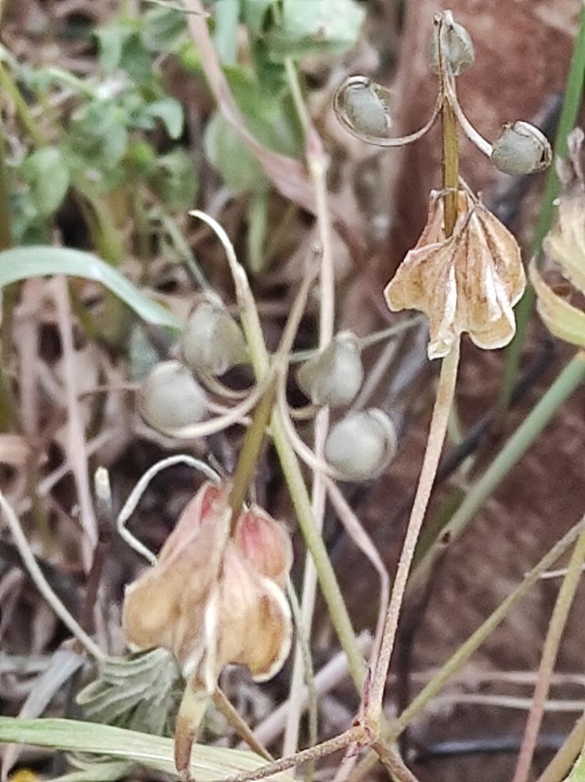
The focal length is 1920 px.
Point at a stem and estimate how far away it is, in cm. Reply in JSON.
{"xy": [413, 529], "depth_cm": 8.1}
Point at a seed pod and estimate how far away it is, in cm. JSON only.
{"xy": [334, 372], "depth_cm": 7.7}
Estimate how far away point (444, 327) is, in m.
0.080
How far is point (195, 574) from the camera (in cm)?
7.7
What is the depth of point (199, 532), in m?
0.077
